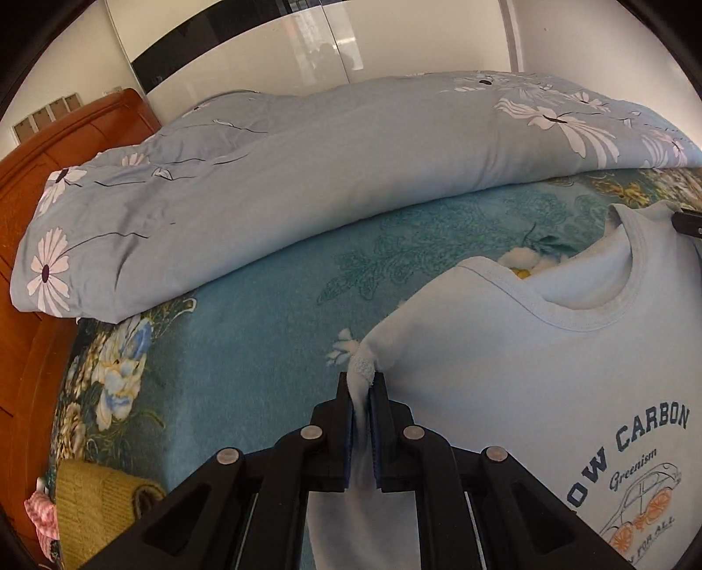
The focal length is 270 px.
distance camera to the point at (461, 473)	6.3 cm
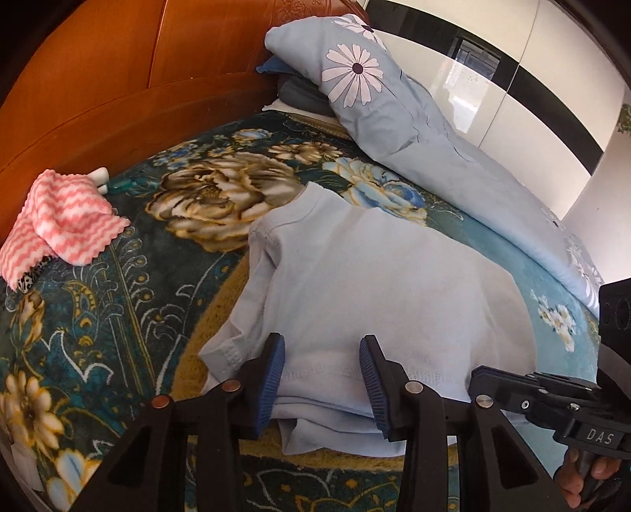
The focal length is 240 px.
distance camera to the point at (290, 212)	14.9 cm
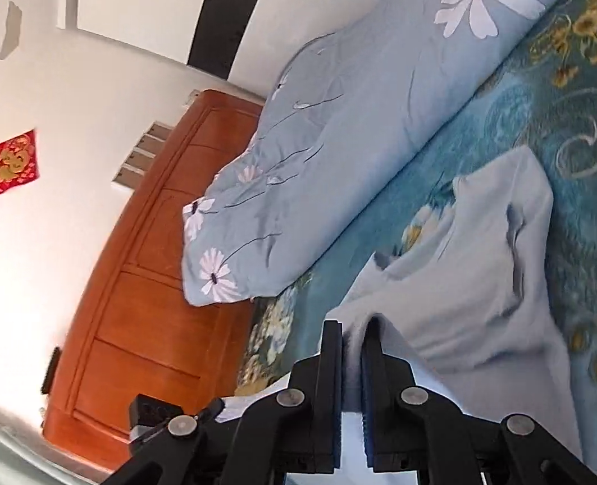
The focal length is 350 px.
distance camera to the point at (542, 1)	22.4 cm
